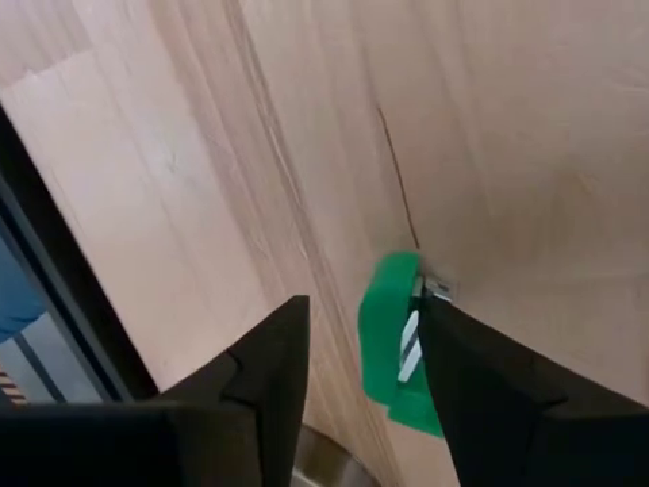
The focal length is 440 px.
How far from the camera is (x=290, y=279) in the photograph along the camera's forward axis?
0.13 meters

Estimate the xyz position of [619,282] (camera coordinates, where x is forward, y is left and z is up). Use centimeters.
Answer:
(10.1, -6.9, -0.9)

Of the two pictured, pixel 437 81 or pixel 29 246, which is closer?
pixel 437 81

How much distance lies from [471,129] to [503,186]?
0.050 ft

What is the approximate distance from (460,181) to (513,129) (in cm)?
1.6

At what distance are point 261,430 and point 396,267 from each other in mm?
62

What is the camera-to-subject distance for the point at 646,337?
105mm

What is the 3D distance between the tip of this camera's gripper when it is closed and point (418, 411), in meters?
0.03

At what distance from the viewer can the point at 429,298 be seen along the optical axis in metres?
0.10

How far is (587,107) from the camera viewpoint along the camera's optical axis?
8.8 cm

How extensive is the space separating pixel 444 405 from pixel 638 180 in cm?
6.3

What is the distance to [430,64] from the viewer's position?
9.5 centimetres

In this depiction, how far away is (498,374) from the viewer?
0.07 m

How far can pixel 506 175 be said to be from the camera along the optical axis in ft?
0.33

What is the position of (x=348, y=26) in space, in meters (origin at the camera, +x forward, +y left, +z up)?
(0.097, -0.005, 0.048)

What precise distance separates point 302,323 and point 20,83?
0.384 feet

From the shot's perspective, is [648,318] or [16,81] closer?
[648,318]

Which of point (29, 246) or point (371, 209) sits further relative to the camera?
point (29, 246)

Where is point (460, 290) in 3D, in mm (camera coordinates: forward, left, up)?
(115, -36, -12)

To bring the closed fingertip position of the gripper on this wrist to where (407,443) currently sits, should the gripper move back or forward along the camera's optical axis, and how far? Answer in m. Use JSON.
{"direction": "forward", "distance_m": 0.037}

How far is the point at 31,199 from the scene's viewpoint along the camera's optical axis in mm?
153

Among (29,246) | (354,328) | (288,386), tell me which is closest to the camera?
(288,386)

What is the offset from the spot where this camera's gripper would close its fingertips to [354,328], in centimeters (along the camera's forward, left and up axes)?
(2.3, 0.3, -0.7)

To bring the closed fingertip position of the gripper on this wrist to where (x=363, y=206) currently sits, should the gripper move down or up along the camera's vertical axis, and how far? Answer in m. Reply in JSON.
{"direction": "up", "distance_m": 0.028}

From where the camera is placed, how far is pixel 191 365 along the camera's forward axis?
16.6 cm

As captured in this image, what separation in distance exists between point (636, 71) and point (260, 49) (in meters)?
0.08

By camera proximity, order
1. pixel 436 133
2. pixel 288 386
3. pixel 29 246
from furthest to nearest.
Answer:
pixel 29 246 → pixel 436 133 → pixel 288 386
